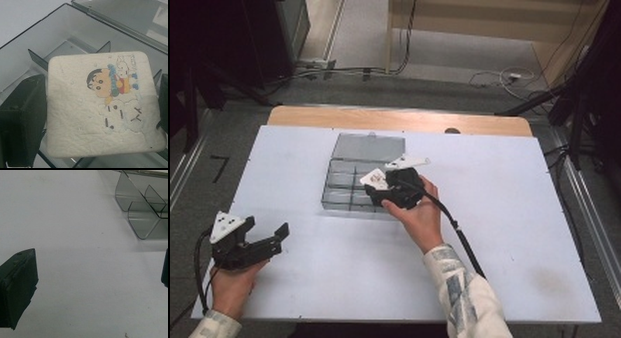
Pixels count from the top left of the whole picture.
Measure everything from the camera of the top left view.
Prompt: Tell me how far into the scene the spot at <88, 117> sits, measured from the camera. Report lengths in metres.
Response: 0.089m.

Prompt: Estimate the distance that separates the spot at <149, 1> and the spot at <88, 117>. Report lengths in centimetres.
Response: 24.2cm.

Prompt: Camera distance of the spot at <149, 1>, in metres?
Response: 0.273m.

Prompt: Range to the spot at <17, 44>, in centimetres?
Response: 19.1cm.

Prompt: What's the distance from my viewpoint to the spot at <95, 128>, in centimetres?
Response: 8.7cm.

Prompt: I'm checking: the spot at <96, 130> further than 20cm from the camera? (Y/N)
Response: N.

